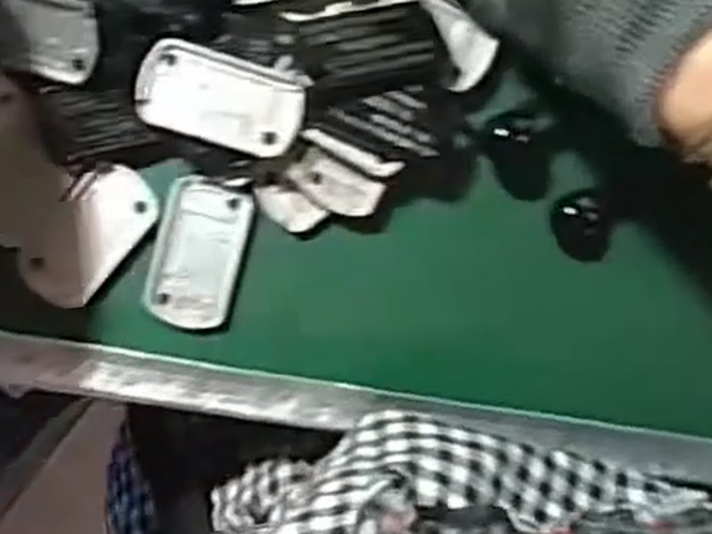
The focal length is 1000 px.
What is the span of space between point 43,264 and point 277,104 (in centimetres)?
10.1

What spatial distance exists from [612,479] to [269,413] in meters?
0.121

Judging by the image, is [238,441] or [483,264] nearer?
[483,264]

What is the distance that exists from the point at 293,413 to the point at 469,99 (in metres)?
0.128

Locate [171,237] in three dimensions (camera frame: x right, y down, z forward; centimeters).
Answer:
(-6.6, -1.1, 35.5)

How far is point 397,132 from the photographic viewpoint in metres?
0.336

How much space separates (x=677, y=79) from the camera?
10.26 inches

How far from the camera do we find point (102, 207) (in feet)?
1.145

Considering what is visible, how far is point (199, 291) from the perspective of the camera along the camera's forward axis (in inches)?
14.04

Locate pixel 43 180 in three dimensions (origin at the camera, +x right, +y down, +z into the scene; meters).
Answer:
(-0.109, -0.030, 0.346)

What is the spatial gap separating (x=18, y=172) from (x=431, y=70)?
5.80 inches

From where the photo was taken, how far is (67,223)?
1.143ft

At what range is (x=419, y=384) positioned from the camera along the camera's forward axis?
40.8cm

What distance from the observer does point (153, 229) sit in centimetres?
35.4

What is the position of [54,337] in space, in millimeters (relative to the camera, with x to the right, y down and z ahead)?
(-107, 25, 352)

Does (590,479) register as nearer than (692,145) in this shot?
No

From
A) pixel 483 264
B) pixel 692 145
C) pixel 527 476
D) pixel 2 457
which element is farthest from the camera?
pixel 2 457

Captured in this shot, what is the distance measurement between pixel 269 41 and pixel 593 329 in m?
0.162

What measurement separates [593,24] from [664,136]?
0.118ft

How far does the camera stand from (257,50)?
33.6 centimetres

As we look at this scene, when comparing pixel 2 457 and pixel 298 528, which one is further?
pixel 2 457

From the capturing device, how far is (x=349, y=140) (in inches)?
13.37

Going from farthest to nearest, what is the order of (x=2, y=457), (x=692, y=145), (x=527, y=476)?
(x=2, y=457) > (x=527, y=476) > (x=692, y=145)
